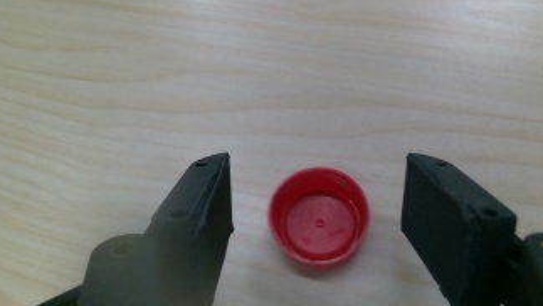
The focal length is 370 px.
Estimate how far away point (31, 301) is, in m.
0.131
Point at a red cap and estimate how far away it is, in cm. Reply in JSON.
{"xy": [318, 204], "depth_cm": 13.1}
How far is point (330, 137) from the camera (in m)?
0.146
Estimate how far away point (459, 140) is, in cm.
13.8
